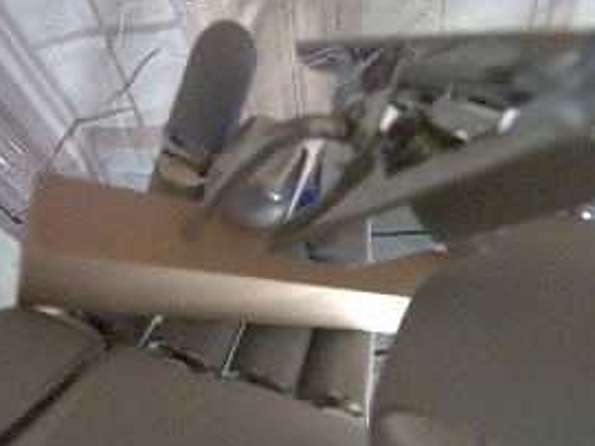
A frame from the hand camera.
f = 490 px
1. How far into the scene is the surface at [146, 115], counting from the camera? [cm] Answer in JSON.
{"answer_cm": 61.1}
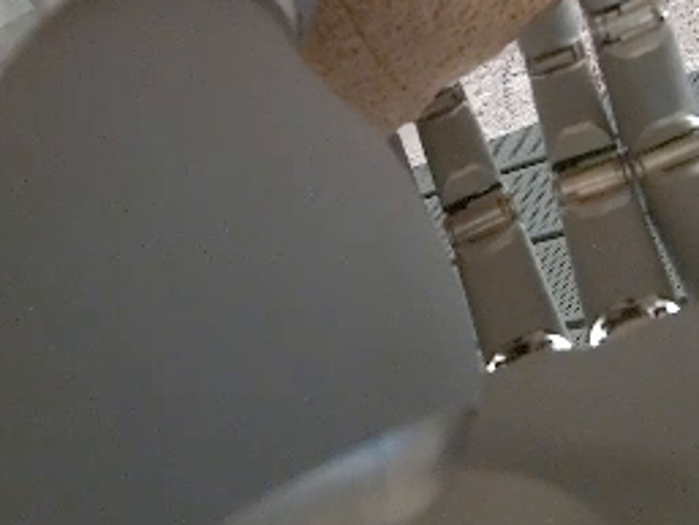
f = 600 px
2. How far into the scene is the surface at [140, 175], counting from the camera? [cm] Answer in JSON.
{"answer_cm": 5.6}
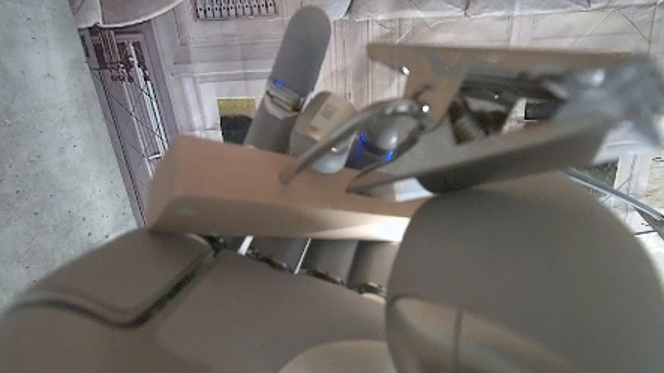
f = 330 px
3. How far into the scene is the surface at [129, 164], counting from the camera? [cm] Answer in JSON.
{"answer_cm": 64.5}
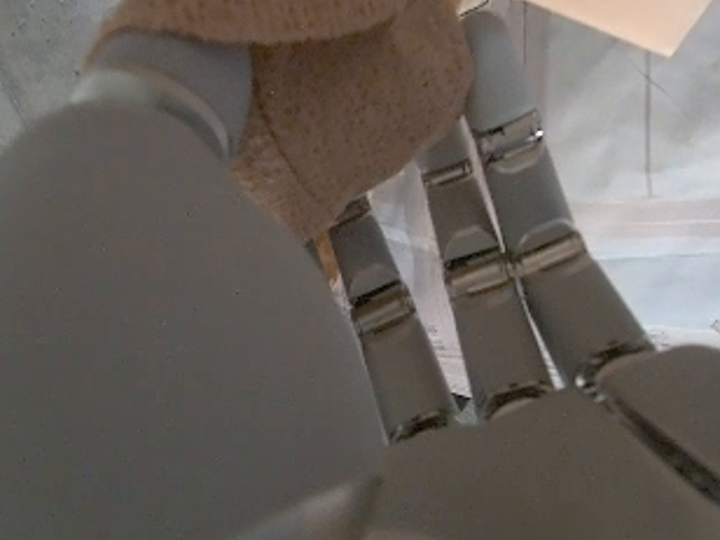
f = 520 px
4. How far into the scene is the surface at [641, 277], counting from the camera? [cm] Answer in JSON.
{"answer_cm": 42.8}
